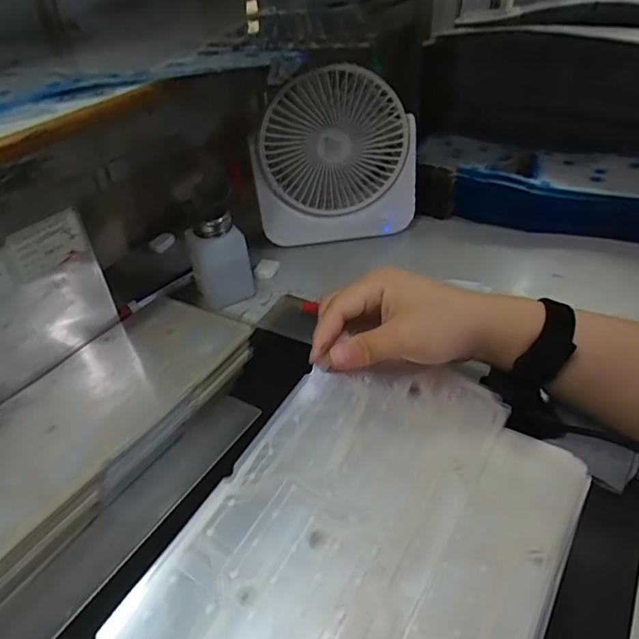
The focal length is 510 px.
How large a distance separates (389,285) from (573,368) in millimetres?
138

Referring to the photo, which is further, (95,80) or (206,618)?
(95,80)

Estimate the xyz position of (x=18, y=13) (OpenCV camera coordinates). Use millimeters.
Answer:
(-307, -311, 518)

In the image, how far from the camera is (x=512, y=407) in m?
0.36

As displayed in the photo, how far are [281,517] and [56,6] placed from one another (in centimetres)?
57.0

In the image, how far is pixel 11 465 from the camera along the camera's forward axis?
0.36 metres

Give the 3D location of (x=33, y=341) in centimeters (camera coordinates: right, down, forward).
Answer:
(-23.5, 1.8, 41.9)

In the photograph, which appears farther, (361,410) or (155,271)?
(155,271)

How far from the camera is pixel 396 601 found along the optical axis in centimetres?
26.5

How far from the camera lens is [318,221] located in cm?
63.2

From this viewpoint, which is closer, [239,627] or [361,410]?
[239,627]

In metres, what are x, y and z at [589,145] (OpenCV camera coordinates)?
(0.389, -0.250, 0.732)

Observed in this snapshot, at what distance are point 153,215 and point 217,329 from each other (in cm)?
33.8

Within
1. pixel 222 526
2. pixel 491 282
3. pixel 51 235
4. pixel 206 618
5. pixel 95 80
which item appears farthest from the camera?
pixel 491 282

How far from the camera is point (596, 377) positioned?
0.35 meters

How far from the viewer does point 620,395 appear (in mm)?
349

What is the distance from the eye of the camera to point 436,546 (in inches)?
11.30

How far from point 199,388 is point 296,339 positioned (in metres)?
0.12

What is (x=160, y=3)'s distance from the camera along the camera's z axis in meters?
0.64

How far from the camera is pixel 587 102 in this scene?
0.67 meters

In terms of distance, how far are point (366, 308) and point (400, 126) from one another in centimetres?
31.1

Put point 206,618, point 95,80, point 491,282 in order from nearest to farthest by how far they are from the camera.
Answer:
point 206,618 < point 95,80 < point 491,282

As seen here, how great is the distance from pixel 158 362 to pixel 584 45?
63.9cm
